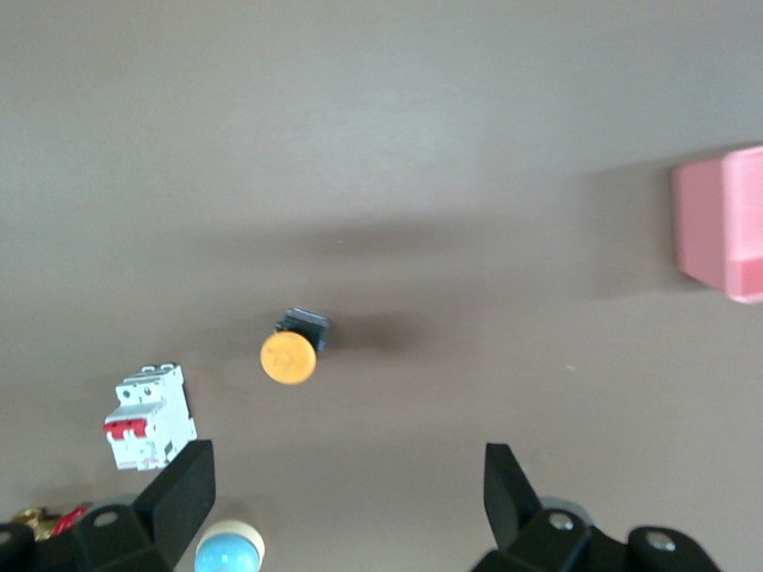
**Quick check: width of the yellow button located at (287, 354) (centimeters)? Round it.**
4 cm.

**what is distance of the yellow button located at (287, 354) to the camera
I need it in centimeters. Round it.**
33 cm.

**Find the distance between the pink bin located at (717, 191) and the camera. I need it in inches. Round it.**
13 in.

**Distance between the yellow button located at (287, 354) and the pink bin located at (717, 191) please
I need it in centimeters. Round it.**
33 cm.

